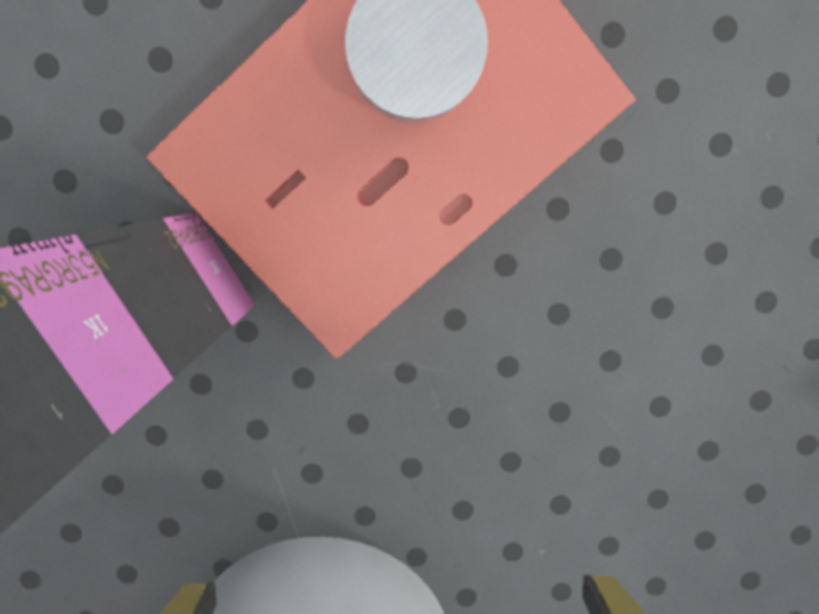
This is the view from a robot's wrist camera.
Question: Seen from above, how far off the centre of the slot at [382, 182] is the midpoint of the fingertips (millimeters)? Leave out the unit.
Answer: 88

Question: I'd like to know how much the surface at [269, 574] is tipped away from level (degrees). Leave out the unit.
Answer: 83

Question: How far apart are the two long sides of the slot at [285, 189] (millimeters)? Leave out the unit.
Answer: 4

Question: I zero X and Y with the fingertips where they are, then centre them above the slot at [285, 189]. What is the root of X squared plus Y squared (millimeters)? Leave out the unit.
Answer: 94

